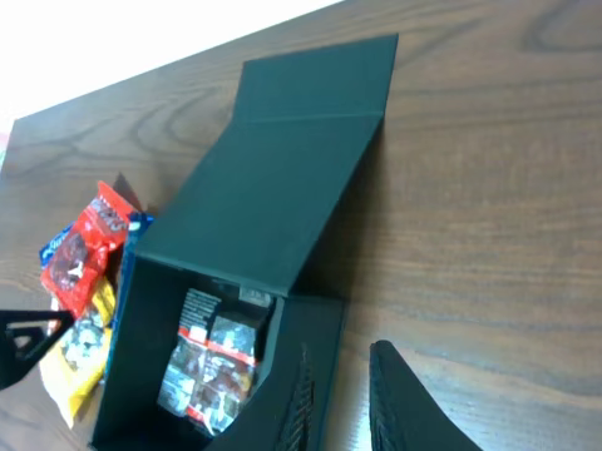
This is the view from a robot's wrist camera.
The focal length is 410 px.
Should the operator aim the camera further left or right to push the red snack packet at (97, 233) out of the frame sooner?
right

Which side of the yellow packet at (75, 361) do I nudge, right or left, so it ends up farther from the middle of the image?
right

